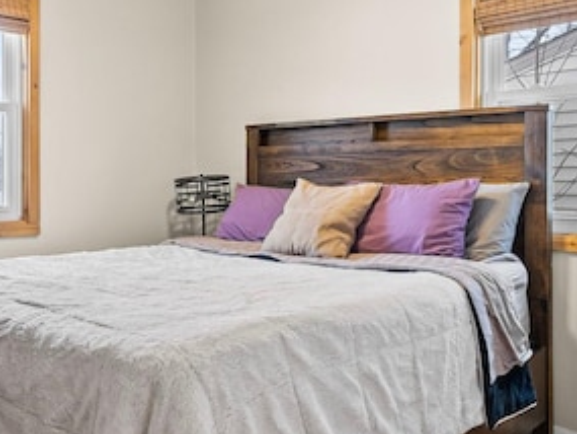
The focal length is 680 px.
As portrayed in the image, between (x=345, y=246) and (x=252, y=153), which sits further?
(x=252, y=153)

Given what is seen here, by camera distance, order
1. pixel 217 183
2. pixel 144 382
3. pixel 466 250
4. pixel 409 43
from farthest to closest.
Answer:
pixel 217 183, pixel 409 43, pixel 466 250, pixel 144 382

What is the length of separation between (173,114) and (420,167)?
169cm

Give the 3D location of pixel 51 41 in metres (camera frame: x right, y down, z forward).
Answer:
(-1.31, -0.97, 3.60)

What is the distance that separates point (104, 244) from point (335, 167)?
1.41 m

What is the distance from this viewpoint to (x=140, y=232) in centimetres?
414

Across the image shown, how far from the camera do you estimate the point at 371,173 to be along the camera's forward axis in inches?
140

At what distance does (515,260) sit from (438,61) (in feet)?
3.44

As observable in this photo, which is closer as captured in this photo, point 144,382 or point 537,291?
point 144,382

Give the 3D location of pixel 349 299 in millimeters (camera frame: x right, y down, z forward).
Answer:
(166, 237, 2061)

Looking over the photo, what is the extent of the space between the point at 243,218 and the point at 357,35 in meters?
1.14

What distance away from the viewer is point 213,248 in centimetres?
330

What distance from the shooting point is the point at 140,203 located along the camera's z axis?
4129mm

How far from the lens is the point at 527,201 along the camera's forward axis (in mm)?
3094

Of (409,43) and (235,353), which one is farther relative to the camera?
(409,43)

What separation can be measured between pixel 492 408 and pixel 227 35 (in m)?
2.71

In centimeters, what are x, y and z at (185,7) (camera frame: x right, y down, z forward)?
(-68, -138, 439)

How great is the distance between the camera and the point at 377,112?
364 cm

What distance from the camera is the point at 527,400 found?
2.79 metres

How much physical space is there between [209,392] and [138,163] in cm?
283

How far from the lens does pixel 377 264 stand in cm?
271

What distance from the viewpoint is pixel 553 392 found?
3169 mm

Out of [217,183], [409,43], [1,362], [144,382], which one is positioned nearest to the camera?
[144,382]
